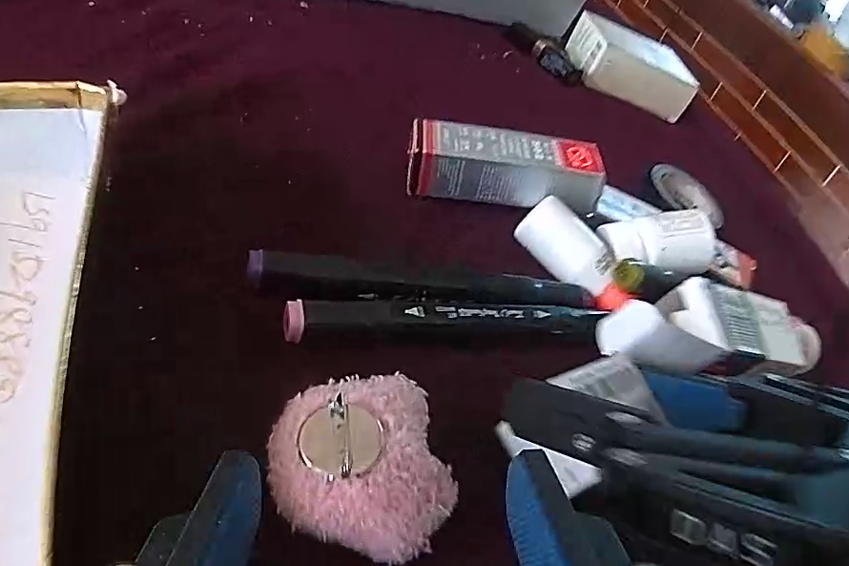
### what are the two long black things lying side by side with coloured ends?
they look like a pair of marker pens.

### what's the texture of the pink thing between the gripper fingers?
soft and fluffy

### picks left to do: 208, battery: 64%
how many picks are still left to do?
there are 208 picks left to do.

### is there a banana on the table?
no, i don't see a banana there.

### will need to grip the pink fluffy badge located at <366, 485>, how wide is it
Side to side, the width of the pink fluffy badge located at <366, 485> is about 4.6cm.

